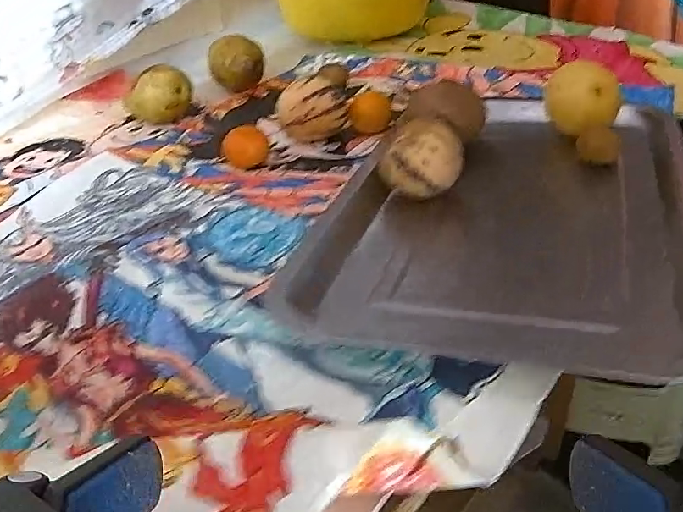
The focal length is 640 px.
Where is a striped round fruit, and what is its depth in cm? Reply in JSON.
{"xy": [422, 161], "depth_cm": 34.6}
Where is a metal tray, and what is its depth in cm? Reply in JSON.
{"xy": [563, 264], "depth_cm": 30.7}
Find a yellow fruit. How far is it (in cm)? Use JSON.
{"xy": [581, 96], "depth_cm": 38.8}
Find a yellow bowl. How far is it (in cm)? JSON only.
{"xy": [369, 0], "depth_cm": 61.1}
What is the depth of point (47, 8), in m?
0.464
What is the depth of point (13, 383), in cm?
25.4
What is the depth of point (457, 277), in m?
0.307
